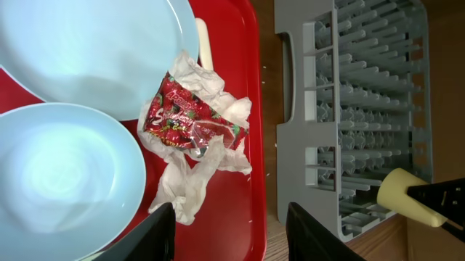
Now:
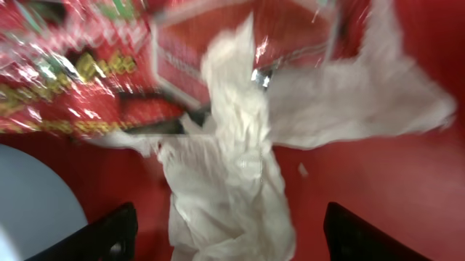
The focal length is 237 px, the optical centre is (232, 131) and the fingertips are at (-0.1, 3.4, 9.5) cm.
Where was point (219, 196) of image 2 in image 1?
[179, 182]
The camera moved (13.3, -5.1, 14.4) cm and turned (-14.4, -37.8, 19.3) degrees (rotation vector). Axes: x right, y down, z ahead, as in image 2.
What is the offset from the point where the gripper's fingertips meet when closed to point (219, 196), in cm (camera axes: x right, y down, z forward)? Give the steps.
In image 1: (179, 182)
Lens distortion: small
Without the rotation = (179, 182) rotated by (14.4, 37.8, -19.3) degrees = (352, 109)
Parallax in x = 352 − 219 = 133 px
Pixels from centre = 352 − 232 = 120 px
Depth = (focal length × move right − pixels from centre × move ahead) / parallax = (237 × 13.3 − 120 × 14.4) / 133 = (3152.1 − 1728) / 133 = 1424.1 / 133 = 10.7 cm
Right of the camera = (x − centre x) × depth / focal length = (219 − 232) × 10.7 / 237 = -0.6 cm
Down from the camera = (y − centre y) × depth / focal length = (196 − 131) × 10.7 / 237 = 2.9 cm
Offset = (right, down, depth) − fingertips = (-0.6, 2.9, 10.7) − (-0.1, 3.4, 9.5) = (-0.5, -0.5, 1.2) cm
Between the fingers? maybe
